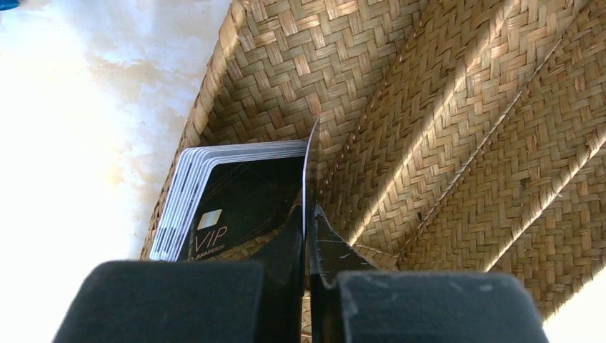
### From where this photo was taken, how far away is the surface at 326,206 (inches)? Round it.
About 7 in.

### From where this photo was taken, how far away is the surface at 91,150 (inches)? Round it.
About 7 in.

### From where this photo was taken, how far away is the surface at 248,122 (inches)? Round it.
About 7 in.

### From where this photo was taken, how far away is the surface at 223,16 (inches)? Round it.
About 6 in.

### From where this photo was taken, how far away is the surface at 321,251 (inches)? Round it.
About 4 in.

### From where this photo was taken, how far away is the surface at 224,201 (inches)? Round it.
About 5 in.

